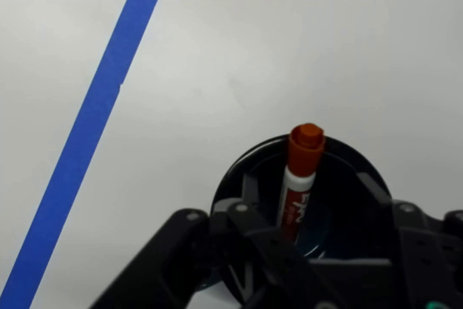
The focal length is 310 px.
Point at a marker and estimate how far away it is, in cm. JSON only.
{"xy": [306, 137], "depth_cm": 14.9}
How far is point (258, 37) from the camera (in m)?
0.27
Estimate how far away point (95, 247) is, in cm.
24.9
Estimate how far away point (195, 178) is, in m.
0.26
